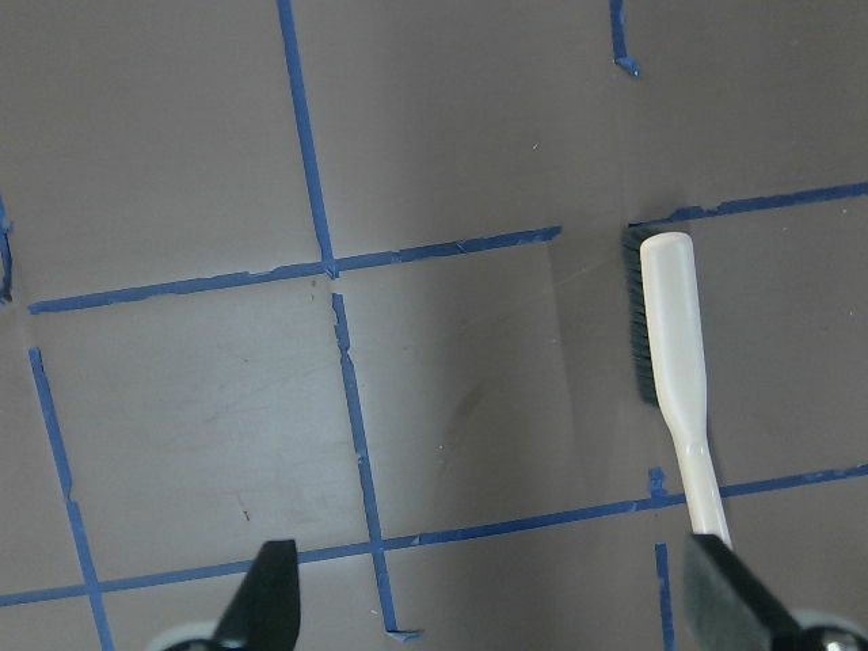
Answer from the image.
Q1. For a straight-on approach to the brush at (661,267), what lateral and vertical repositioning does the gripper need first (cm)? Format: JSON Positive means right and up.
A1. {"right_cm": 14.7, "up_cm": 6.7}

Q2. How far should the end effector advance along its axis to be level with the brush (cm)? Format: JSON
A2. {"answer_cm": 30.6}

